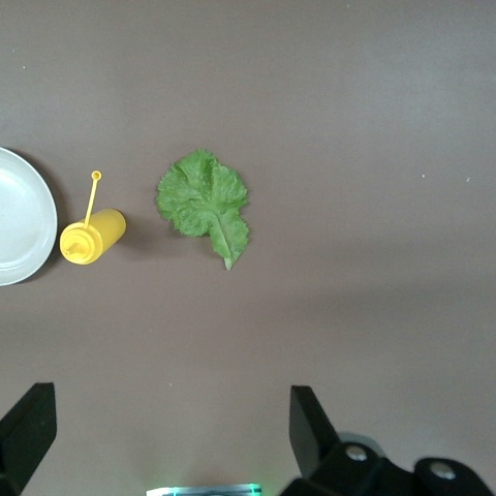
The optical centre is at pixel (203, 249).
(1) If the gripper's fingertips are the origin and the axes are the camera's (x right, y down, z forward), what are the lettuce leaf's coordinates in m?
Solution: 0.009, -0.133, 0.392
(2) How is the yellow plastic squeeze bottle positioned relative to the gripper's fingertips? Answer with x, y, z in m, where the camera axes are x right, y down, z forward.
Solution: -0.113, -0.072, 0.264
